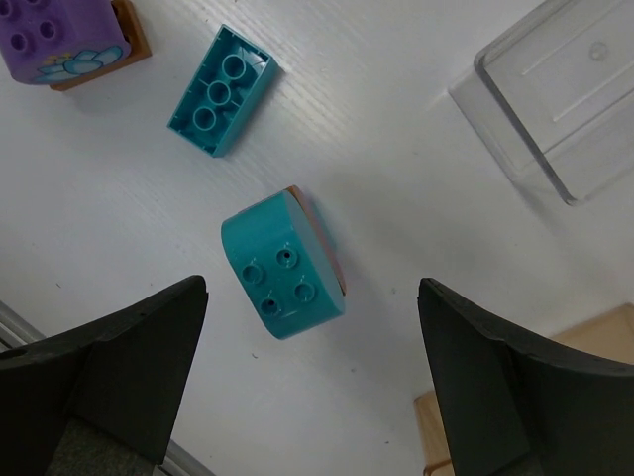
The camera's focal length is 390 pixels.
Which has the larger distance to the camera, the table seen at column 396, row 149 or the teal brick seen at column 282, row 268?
The table is further away.
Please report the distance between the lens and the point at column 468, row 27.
21.4 cm or so.
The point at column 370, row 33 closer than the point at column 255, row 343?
Yes.
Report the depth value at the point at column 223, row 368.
It's about 26.9 cm away.
